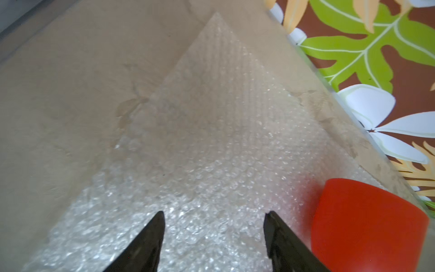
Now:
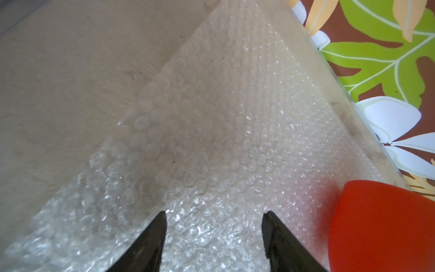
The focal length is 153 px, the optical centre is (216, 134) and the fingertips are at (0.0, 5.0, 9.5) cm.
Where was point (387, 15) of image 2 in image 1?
[350, 11]
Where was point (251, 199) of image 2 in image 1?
[235, 202]
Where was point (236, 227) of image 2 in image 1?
[221, 227]
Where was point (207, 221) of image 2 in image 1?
[195, 223]
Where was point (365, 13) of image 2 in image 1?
[332, 10]
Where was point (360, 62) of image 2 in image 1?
[334, 54]
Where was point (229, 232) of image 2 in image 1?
[216, 231]
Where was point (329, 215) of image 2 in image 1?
[312, 211]
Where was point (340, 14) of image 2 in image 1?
[311, 12]
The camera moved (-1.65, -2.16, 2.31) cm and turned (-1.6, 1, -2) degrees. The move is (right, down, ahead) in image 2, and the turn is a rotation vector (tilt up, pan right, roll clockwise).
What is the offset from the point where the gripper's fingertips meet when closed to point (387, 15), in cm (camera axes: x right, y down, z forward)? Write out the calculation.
In image 1: (350, 11)
Lens distortion: small
With the camera's turn undone = (350, 11) rotated by (1.6, -1, 2) degrees = (353, 11)
Shift in x = 353 - 387 = -34 px
Pixels from centre = 353 - 216 = 137 px
Depth = (focal length * move right - pixels from centre * move ahead) / shift = (153 * (-1.65) - 137 * 2.31) / (-34) = (-252.45 - 316.47) / (-34) = -568.92 / (-34) = 16.7 cm
Right of the camera ~ 18.8 cm
Down from the camera ~ -12.2 cm
From the fingertips = (right, down, depth) - fingertips = (18.8, -12.2, 16.7) - (0.0, 5.0, 9.5) = (18.8, -17.2, 7.2) cm
Would the fingertips close on that exact spot? no
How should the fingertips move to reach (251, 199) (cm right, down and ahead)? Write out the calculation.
In image 1: (235, 202)
Lens distortion: small
With the camera's turn undone = (235, 202) rotated by (1.6, -1, 2) degrees = (230, 197)
Shift in x = 230 - 251 = -21 px
Pixels from centre = 230 - 216 = 14 px
Depth = (focal length * move right - pixels from centre * move ahead) / shift = (153 * (-1.65) - 14 * 2.31) / (-21) = (-252.45 - 32.34) / (-21) = -284.79 / (-21) = 13.6 cm
Right of the camera ~ 3.1 cm
Down from the camera ~ 5.4 cm
From the fingertips = (right, down, depth) - fingertips = (3.1, 5.4, 13.6) - (0.0, 5.0, 9.5) = (3.1, 0.4, 4.1) cm
Would the fingertips close on that exact spot? no
